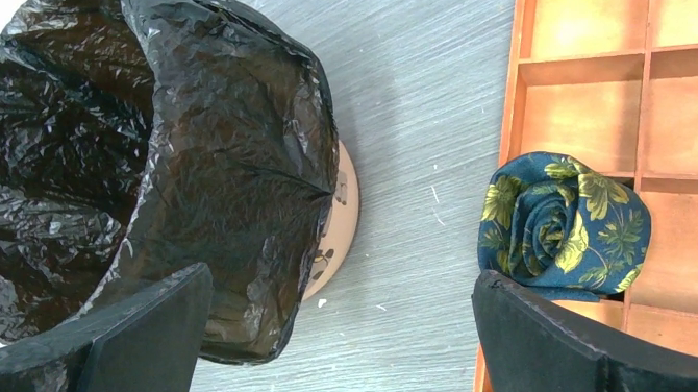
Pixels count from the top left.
closer to TCP (the blue patterned fabric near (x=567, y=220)/the black trash bag near (x=119, y=145))	the blue patterned fabric
